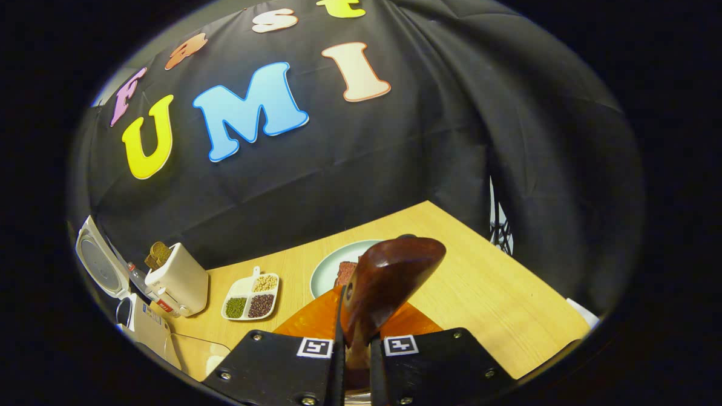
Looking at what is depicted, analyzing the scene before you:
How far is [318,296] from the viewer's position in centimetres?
30.7

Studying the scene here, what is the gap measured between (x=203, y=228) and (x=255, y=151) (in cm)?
35.8

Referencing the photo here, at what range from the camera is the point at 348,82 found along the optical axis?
508 mm

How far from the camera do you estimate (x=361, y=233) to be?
1.650 ft

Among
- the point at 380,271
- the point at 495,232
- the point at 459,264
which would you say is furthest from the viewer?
the point at 495,232

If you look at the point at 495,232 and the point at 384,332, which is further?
the point at 495,232

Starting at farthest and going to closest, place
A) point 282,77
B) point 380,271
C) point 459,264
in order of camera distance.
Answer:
point 282,77 → point 459,264 → point 380,271

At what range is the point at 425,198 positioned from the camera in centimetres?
66.5

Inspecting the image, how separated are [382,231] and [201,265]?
701mm

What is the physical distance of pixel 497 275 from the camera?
0.838 feet

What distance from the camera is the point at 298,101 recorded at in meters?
0.499

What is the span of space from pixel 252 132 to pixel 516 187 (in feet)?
2.715

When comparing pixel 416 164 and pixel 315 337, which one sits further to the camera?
pixel 416 164

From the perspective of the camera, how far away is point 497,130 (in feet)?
1.487

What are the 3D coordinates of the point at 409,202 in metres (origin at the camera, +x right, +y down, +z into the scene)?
(0.166, -0.002, 0.659)

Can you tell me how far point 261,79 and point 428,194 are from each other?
71.4 cm

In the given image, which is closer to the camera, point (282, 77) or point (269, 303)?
point (269, 303)

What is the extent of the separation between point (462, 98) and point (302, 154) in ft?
1.898

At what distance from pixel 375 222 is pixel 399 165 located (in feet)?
0.737

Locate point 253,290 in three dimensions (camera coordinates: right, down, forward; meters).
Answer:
(-0.244, 0.225, 0.358)

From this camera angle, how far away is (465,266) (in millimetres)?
303

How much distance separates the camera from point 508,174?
0.478 m

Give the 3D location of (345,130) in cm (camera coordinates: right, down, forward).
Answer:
(-4.4, -24.7, 55.8)
